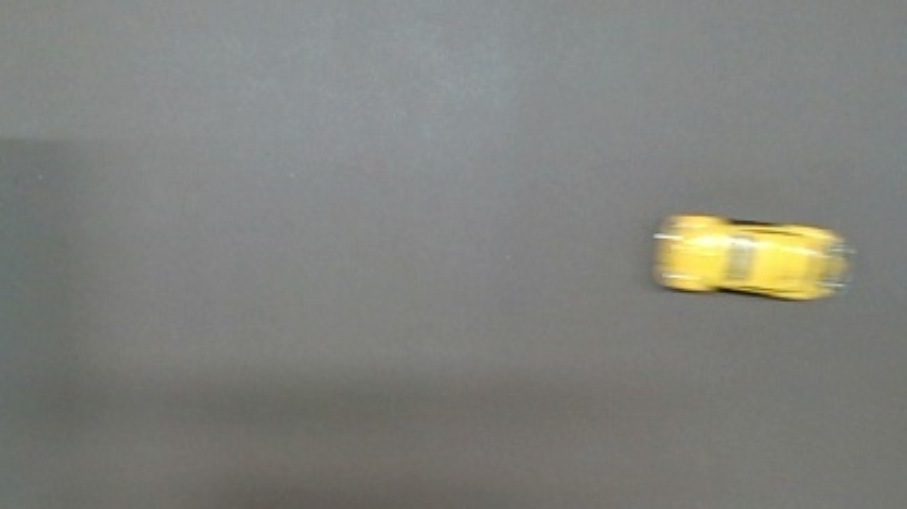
> Would moving the car left or right bring it to the horizontal centre of the image?
Left
> Based on the photo, is the car too wide to grip with fingers that open to 7 centimeters?
No
